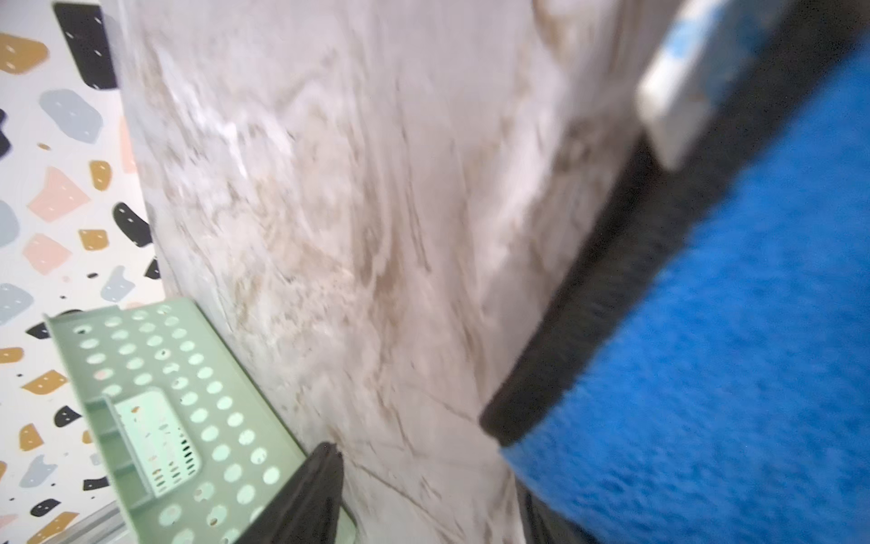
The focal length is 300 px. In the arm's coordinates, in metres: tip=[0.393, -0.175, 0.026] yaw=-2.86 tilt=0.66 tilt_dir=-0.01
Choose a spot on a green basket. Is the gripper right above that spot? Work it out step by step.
Green basket: pixel (155, 400)
Going straight down, the gripper lands at: (455, 426)
Error right in the picture: about -0.199 m
Error up in the picture: about -0.051 m, after correcting for the viewing angle (in raw pixels, the point is above the landing spot)
Picture right, in the arm's axes = (cos(yaw), sin(yaw)) = (cos(-2.86), sin(-2.86)) = (-0.961, -0.278)
Picture up, in the arm's axes = (-sin(yaw), cos(yaw)) = (0.278, -0.961)
Move = error right * picture right + error up * picture up = -0.199 * (-0.961, -0.278) + (-0.051) * (0.278, -0.961) = (0.177, 0.104) m
New position = tip + move = (0.393, -0.175) + (0.177, 0.104) = (0.570, -0.071) m
Length of the move = sqrt(0.177^2 + 0.104^2) = 0.205 m
Lined up (within 0.02 m)? 0.205 >= 0.02, so no
